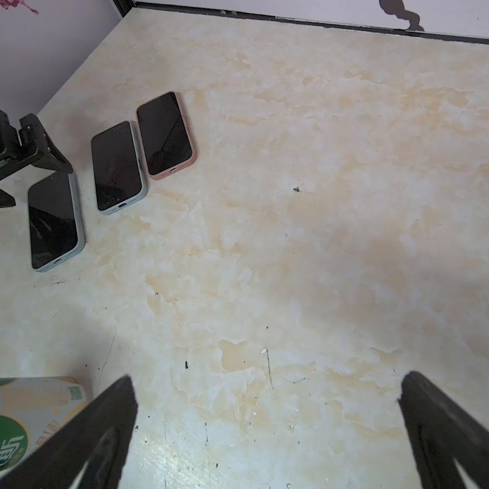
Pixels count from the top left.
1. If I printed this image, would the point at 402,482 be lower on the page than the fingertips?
yes
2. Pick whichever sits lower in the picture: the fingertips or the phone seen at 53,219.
the fingertips
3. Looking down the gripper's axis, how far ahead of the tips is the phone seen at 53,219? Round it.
30 centimeters
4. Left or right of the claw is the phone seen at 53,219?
left
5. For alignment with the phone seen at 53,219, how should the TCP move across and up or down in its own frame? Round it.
left 31 centimeters, down 7 centimeters
